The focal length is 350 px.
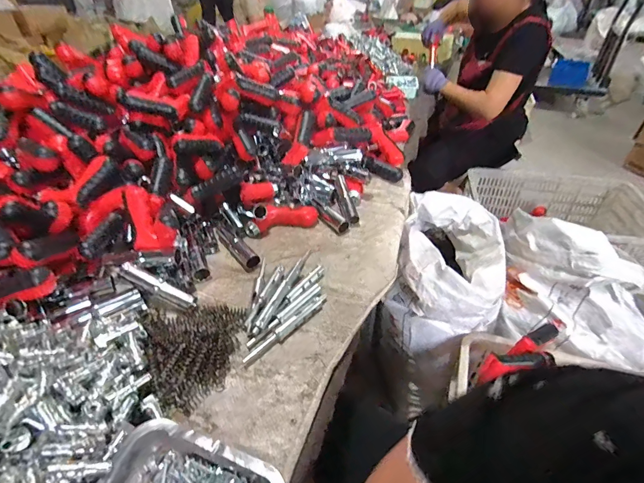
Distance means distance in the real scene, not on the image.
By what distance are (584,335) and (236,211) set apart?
2.953ft

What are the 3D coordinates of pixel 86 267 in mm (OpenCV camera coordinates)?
(-395, 43, 592)

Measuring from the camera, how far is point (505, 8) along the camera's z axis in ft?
3.872

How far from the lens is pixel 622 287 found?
0.822 m

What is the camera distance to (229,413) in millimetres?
422

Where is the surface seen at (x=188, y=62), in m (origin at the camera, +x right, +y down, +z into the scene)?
(-0.319, -0.428, 0.844)

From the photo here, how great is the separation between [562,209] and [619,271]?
845mm

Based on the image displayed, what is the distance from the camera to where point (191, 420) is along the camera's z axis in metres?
0.421

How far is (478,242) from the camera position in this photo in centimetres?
101.0

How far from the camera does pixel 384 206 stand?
759 millimetres

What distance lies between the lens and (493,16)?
1.208m

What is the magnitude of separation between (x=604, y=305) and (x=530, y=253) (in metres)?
0.196

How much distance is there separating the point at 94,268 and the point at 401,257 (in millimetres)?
614

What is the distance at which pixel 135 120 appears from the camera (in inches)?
28.82

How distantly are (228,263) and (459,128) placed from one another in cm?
125.1

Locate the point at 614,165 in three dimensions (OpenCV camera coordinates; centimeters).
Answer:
(181.0, -47.2, 218.4)

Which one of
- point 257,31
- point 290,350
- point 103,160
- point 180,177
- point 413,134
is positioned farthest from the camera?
point 257,31

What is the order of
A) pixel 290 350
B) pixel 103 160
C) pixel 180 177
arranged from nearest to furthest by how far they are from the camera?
pixel 290 350 < pixel 103 160 < pixel 180 177

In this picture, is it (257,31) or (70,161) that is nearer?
(70,161)

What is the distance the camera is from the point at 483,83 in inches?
53.62

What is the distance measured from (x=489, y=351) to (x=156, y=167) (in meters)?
0.812

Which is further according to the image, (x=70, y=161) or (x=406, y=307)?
(x=406, y=307)

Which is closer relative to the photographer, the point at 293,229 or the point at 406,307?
the point at 293,229
